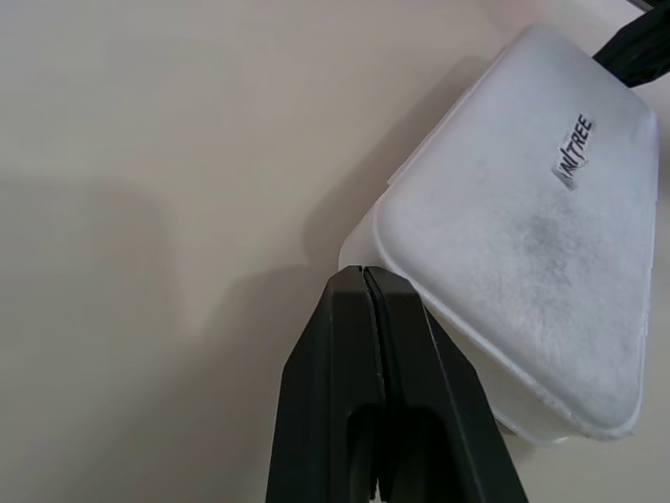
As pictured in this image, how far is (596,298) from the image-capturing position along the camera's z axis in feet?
0.341

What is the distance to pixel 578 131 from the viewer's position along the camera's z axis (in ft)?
0.455

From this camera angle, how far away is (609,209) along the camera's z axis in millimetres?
126

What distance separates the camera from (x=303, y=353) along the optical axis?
67 millimetres

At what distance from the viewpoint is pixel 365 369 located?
0.061 m

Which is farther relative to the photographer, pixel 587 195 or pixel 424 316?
pixel 587 195

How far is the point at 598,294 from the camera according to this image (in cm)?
10.5

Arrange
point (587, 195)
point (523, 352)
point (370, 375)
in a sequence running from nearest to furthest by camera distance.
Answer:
1. point (370, 375)
2. point (523, 352)
3. point (587, 195)

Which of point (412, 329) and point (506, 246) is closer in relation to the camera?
point (412, 329)

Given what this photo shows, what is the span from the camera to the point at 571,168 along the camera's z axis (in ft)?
0.418

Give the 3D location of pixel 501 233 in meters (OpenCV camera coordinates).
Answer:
(0.042, -0.005, 0.104)

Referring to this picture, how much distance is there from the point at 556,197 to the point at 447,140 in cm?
3.6

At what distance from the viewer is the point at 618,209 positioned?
12.8 centimetres

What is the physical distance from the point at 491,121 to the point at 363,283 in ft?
0.253

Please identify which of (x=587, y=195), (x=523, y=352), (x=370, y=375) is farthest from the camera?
(x=587, y=195)

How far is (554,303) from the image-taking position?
0.321 feet

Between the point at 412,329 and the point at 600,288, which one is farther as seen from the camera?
the point at 600,288

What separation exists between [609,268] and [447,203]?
0.170 ft

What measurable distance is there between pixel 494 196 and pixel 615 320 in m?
0.043

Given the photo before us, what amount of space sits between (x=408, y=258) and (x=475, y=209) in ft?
0.086

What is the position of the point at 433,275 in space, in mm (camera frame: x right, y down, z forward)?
(22, 5, 91)

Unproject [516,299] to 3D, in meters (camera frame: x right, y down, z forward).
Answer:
(0.042, 0.010, 0.094)
